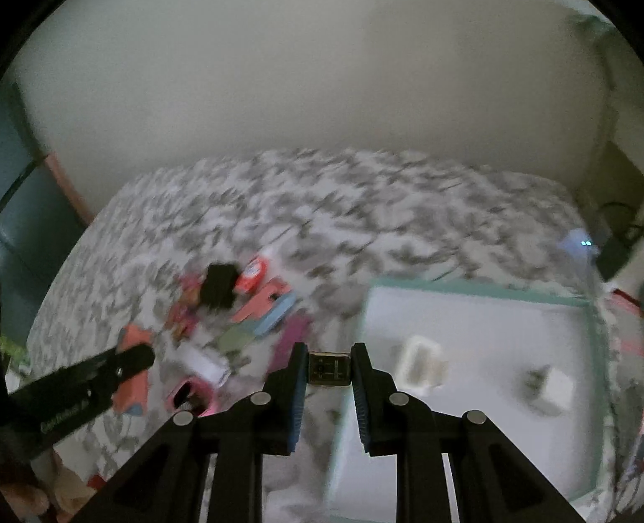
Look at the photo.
Report the point-to-point distance between the spot at 405,194 and the spot at 167,100. Give it in centimeters.
Answer:
65.2cm
distance the spot at 299,384 and the spot at 503,396
Give it in centimeters.
Answer:
21.9cm
Compare the depth of the spot at 137,432 and the spot at 371,84. Which is farther?
Answer:
the spot at 371,84
What's the straight distance from the spot at 371,84 over to the spot at 137,432 (centimeters)?
Answer:
66.6cm
Of the spot at 503,396 and the spot at 405,194, which sits deeper in the scene?
Answer:
the spot at 405,194
the camera and the spot at 167,100 more than 27cm apart? Answer yes or no.
Answer:
yes
